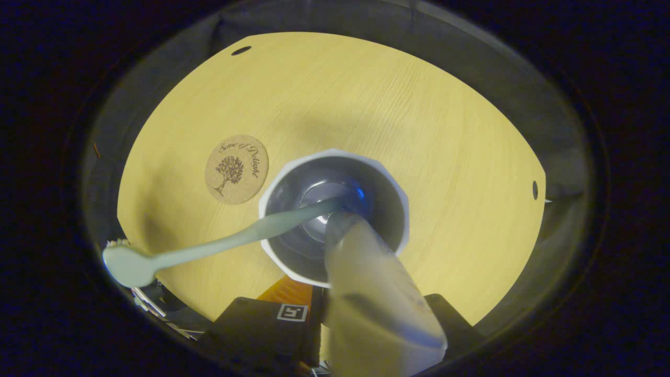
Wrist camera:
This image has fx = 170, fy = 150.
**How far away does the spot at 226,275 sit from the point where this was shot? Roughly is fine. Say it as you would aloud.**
six inches

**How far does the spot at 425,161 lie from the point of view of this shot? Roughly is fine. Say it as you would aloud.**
seven inches

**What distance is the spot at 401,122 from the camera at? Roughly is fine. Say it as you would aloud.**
eight inches

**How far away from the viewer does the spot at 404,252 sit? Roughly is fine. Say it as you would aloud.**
seven inches

